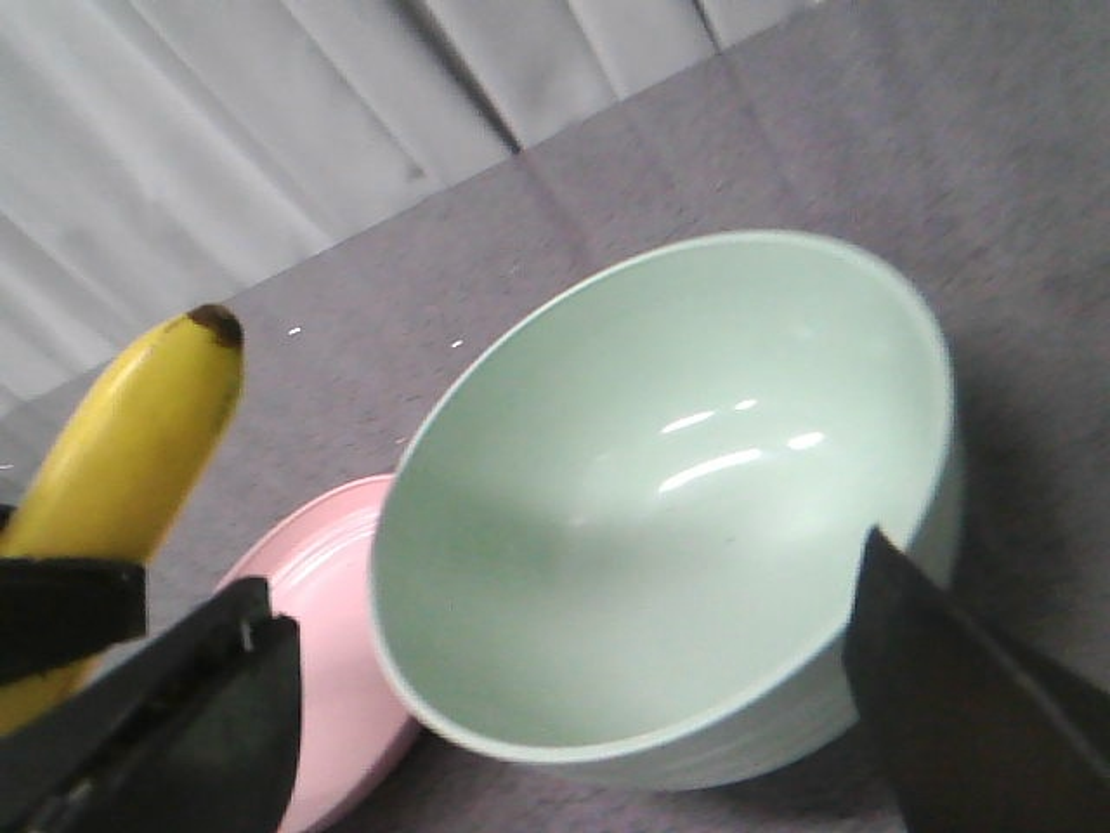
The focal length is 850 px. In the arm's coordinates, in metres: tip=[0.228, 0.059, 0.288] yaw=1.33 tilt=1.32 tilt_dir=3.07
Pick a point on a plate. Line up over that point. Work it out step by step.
Plate: pixel (347, 696)
Where the gripper would land: below the picture
Gap right in the picture ≈ -0.229 m
Gap up in the picture ≈ 0.159 m
Picture right, in the arm's axes = (cos(yaw), sin(yaw)) = (cos(1.33), sin(1.33)) = (0.238, 0.971)
Picture up, in the arm's axes = (-sin(yaw), cos(yaw)) = (-0.971, 0.238)
Move = gap right × picture right + gap up × picture up = -0.229 × (0.238, 0.971) + 0.159 × (-0.971, 0.238) = (-0.209, -0.185) m
Goal = tip + move = (0.228, 0.059) + (-0.209, -0.185) = (0.019, -0.126) m
Length of the move = √((-0.209)² + (-0.185)²) = 0.279 m
Lined up to begin with (within 0.02 m)? 0.279 ≥ 0.02, so no
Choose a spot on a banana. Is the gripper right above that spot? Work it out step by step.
Banana: pixel (129, 452)
Where the gripper would land: below the picture
Gap right in the picture ≈ -0.126 m
Gap up in the picture ≈ 0.100 m
Picture right, in the arm's axes = (cos(yaw), sin(yaw)) = (cos(1.33), sin(1.33)) = (0.238, 0.971)
Picture up, in the arm's axes = (-sin(yaw), cos(yaw)) = (-0.971, 0.238)
Move = gap right × picture right + gap up × picture up = -0.126 × (0.238, 0.971) + 0.100 × (-0.971, 0.238) = (-0.127, -0.099) m
Goal = tip + move = (0.228, 0.059) + (-0.127, -0.099) = (0.101, -0.040) m
Length of the move = √((-0.127)² + (-0.099)²) = 0.161 m
Lined up (within 0.02 m)? 0.161 ≥ 0.02, so no
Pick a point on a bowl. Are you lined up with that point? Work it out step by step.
Bowl: pixel (659, 504)
Where the gripper would land: below the picture
Gap right in the picture ≈ -0.053 m
Gap up in the picture ≈ 0.183 m
Picture right, in the arm's axes = (cos(yaw), sin(yaw)) = (cos(1.33), sin(1.33)) = (0.238, 0.971)
Picture up, in the arm's axes = (-sin(yaw), cos(yaw)) = (-0.971, 0.238)
Move = gap right × picture right + gap up × picture up = -0.053 × (0.238, 0.971) + 0.183 × (-0.971, 0.238) = (-0.190, -0.008) m
Goal = tip + move = (0.228, 0.059) + (-0.190, -0.008) = (0.038, 0.051) m
Length of the move = √((-0.190)² + (-0.008)²) = 0.190 m
Lined up (within 0.02 m)? 0.190 ≥ 0.02, so no
